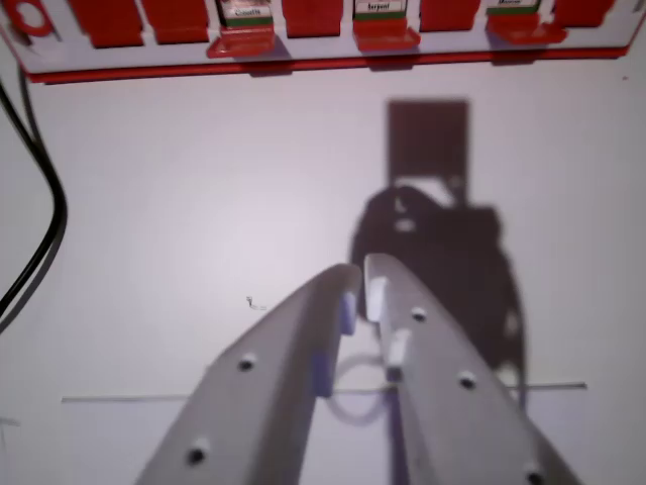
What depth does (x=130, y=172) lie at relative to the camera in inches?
7.64

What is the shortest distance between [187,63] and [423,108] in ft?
0.417

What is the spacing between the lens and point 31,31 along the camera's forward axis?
0.165 meters

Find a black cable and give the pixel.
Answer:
(60, 203)

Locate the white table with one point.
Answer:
(182, 202)

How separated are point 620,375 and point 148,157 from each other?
0.969 feet

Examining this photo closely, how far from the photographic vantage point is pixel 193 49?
17.6cm

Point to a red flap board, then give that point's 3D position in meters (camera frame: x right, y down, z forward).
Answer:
[323, 63], at (0.000, -0.089, 0.187)

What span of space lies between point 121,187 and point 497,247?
0.212 meters

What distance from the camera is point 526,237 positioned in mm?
196

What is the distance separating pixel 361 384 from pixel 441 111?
0.161 m

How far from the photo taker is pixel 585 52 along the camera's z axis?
187mm

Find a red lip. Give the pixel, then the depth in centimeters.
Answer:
(242,45), 17.0 centimeters

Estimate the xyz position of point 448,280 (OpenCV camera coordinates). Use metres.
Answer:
(0.070, 0.029, 0.198)

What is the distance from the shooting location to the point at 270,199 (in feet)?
0.640

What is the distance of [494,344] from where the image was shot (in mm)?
200

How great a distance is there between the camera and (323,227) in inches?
7.72

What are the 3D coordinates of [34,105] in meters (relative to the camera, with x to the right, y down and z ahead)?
(-0.159, -0.068, 0.191)
